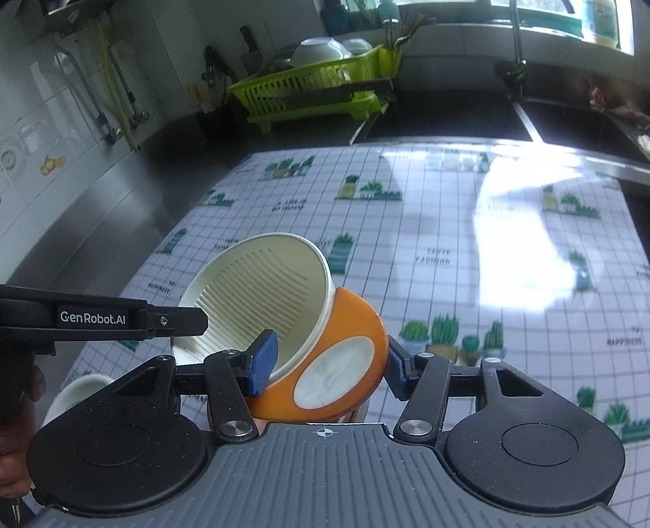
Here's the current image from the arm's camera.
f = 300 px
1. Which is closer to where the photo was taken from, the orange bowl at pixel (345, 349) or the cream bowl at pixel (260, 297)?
the orange bowl
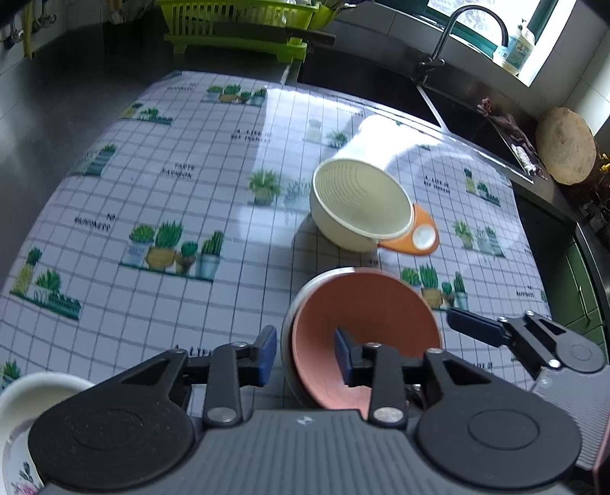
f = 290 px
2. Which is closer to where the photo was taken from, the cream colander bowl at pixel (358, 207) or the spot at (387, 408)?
the spot at (387, 408)
